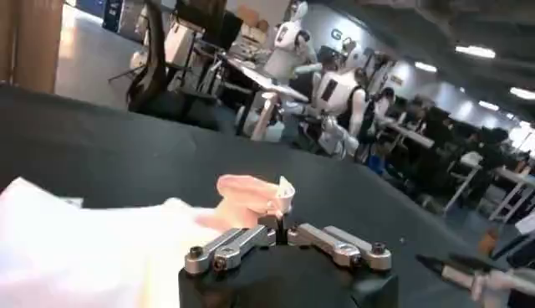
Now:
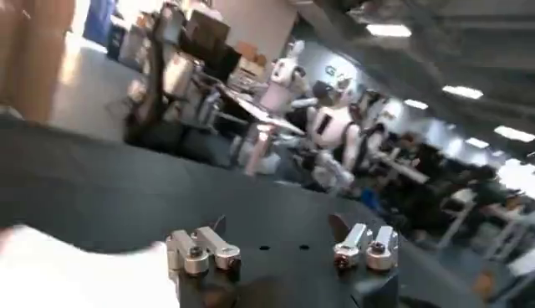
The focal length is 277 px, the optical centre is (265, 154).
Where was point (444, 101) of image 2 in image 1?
[456, 63]
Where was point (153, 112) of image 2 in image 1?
[155, 83]
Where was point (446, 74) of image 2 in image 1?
[459, 34]
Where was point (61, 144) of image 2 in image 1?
[65, 111]
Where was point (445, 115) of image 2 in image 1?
[456, 77]
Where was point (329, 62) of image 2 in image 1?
[335, 25]
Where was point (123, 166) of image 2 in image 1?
[127, 132]
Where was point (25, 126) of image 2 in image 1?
[27, 94]
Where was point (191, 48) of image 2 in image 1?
[190, 15]
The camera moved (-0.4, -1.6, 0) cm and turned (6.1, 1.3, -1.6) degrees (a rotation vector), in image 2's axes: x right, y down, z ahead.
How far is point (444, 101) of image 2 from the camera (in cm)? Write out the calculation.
Match in image 1: (456, 63)
Lens distortion: small
Corrected for the turn = (456, 63) rotated by (-6.1, -1.3, 1.6) degrees = (444, 101)
Shift in x = 444 - 444 = 0 px, too small to triangulate
Estimated depth: about 614.8 cm
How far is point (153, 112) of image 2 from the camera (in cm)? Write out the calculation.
Match in image 1: (155, 83)
Lens distortion: small
Corrected for the turn = (155, 83) rotated by (-6.1, -1.3, 1.6) degrees = (152, 110)
Shift in y = 110 - 112 = -2 px, too small to triangulate
Estimated depth: about 149.8 cm
